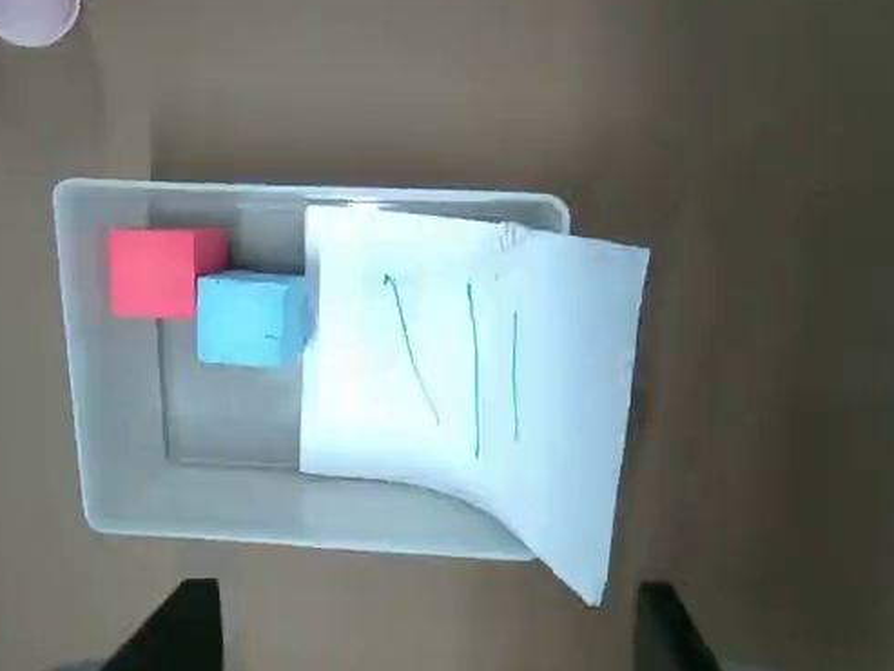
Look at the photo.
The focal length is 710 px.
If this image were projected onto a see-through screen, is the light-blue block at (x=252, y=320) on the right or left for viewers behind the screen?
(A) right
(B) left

A

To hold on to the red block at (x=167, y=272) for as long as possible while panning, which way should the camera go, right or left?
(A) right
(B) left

B

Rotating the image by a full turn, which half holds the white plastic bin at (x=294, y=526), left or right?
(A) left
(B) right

A

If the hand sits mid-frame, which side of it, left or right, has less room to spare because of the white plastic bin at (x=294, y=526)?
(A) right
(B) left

B

